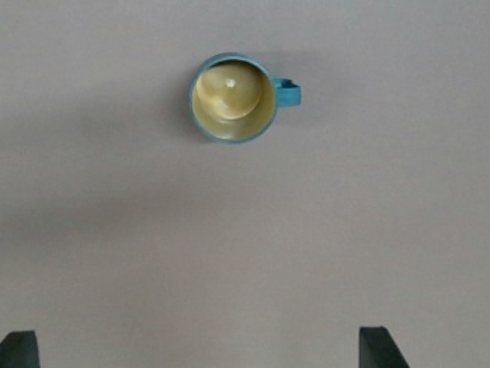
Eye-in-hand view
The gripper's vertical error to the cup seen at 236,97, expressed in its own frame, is 57 mm up.
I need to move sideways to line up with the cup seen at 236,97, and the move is 16 mm right.
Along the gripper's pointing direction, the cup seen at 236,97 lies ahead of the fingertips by 427 mm.
